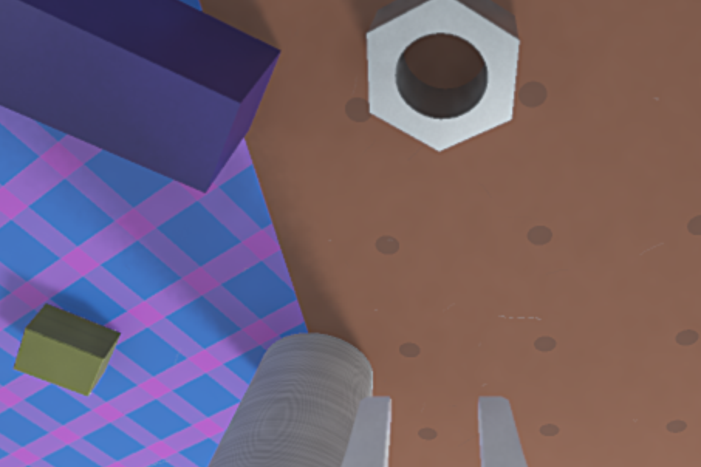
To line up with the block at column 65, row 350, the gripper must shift left.
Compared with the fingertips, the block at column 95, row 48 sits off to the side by 0.080 metres left.
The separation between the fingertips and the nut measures 0.088 metres.
